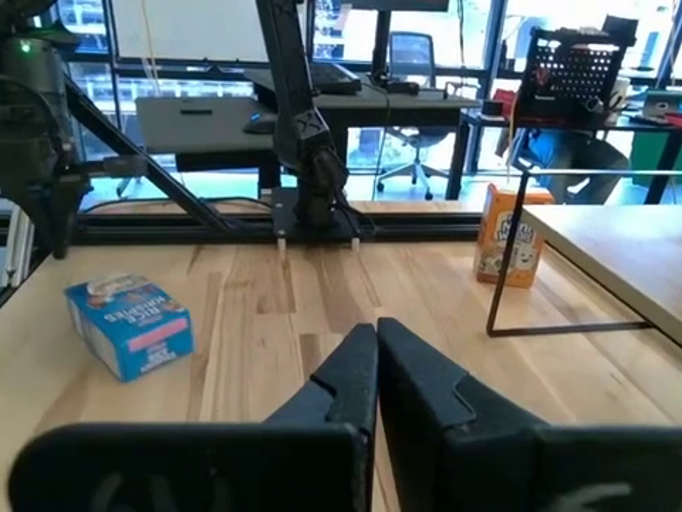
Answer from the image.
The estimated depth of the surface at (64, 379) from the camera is 40 cm.
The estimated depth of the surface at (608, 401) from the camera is 42 cm.
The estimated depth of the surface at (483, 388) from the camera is 7 cm.
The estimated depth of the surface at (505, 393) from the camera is 42 cm.
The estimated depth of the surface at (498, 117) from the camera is 241 cm.
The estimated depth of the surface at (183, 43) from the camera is 287 cm.
